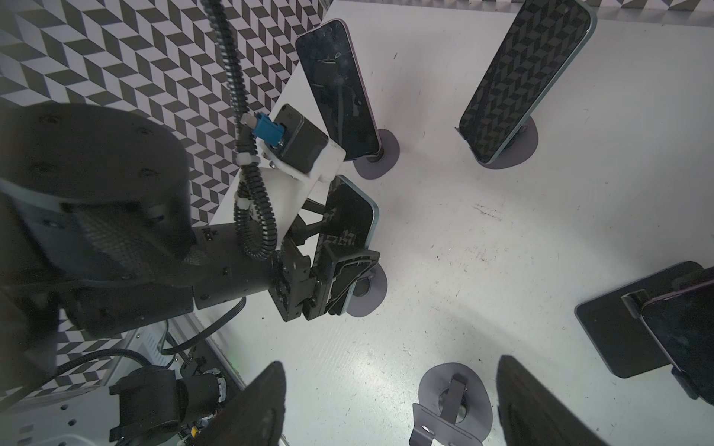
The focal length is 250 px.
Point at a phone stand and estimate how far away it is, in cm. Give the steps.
Location: (373, 166)
Edges: (362, 177), (394, 136)
Size in pixels = √((394 - 362)² + (177 - 136)²) = 52 px
True size ≈ 8.4 cm
Distance from the camera = focal length · true size / size in pixels = 250 · 8.4 / 52 = 40.4 cm
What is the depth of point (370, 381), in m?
0.338
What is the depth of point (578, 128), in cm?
31.8
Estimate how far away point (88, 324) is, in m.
0.135
